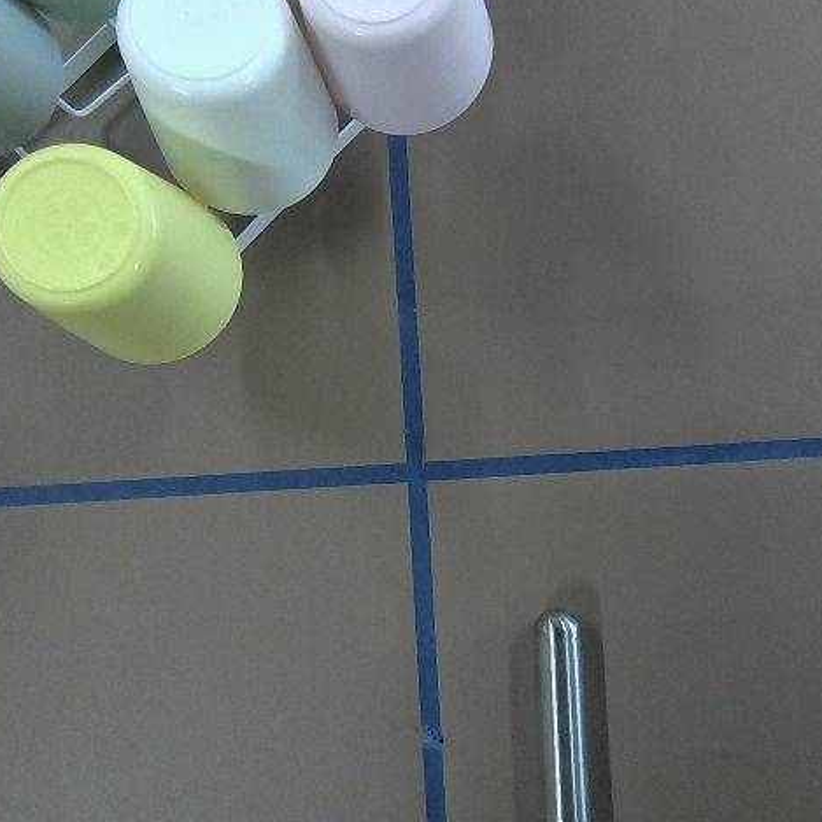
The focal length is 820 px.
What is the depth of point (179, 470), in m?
0.419
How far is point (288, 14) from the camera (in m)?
0.274
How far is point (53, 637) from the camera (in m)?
0.416
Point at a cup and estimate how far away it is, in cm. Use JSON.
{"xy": [95, 242], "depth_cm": 26.5}
